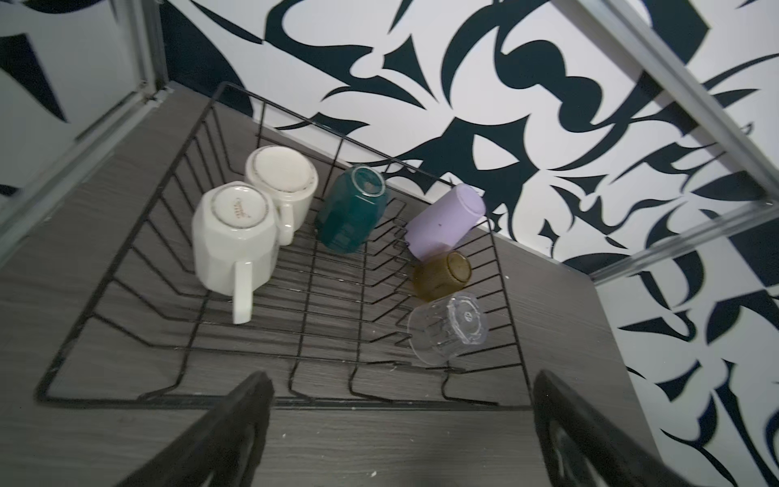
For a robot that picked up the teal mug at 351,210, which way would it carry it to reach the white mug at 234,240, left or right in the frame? Left
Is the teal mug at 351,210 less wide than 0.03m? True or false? False
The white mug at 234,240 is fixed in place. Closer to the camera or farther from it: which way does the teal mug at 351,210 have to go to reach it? Closer
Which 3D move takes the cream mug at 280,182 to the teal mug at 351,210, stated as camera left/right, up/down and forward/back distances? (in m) Right by 0.077m, down by 0.028m, forward by 0.029m
